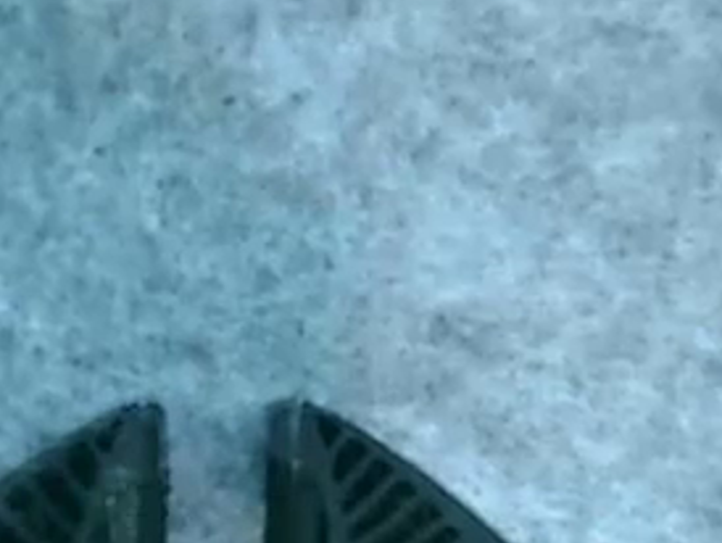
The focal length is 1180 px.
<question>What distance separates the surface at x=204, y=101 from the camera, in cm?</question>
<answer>11.4</answer>
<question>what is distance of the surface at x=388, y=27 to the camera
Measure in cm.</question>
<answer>11.4</answer>
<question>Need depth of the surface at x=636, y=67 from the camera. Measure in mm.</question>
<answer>119</answer>
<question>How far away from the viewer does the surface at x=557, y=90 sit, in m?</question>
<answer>0.118</answer>
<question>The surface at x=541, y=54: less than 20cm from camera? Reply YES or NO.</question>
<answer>YES</answer>
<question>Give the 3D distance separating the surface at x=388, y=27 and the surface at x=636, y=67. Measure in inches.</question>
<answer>1.0</answer>
